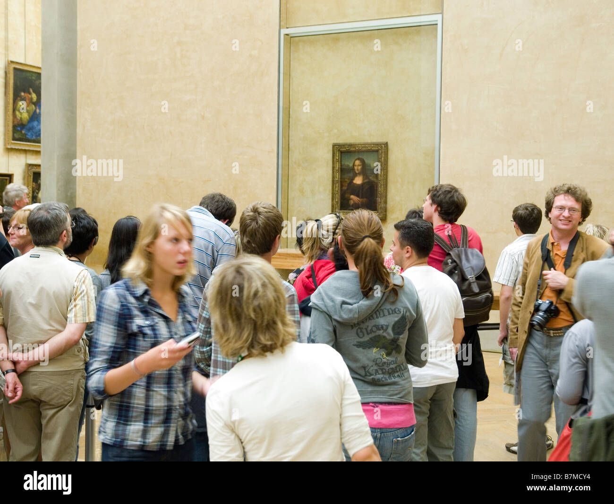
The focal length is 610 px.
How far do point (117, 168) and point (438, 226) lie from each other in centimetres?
1005

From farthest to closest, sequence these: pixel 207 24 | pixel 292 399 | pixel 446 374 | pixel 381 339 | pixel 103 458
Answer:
pixel 207 24
pixel 446 374
pixel 381 339
pixel 103 458
pixel 292 399

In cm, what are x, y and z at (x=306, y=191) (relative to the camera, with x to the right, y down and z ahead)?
(0, -117, 1180)

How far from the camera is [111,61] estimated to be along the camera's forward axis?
12.9 meters

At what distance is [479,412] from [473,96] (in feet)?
18.4

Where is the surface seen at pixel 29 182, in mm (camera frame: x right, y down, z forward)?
(-7631, -1903, 16859)

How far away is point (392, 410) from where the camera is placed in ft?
9.20

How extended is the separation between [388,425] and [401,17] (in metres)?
9.66

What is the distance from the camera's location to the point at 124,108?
12828mm

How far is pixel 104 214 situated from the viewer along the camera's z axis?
43.0 feet

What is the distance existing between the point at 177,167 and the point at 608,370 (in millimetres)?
11097

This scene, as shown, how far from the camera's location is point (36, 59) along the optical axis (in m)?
17.1

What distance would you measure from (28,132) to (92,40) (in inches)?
203

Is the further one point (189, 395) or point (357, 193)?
point (357, 193)

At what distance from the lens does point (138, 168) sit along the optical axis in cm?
1277

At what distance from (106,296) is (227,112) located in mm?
10055

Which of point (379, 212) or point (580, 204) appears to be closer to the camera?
point (580, 204)

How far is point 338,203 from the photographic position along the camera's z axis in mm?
11617

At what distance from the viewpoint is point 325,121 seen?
38.6 feet

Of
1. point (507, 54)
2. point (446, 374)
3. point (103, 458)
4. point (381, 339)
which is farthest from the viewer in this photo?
point (507, 54)

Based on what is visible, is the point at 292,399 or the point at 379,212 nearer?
the point at 292,399

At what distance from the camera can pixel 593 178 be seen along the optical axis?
942 centimetres

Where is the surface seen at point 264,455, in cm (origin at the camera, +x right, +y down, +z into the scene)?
(-13, 64, 192)
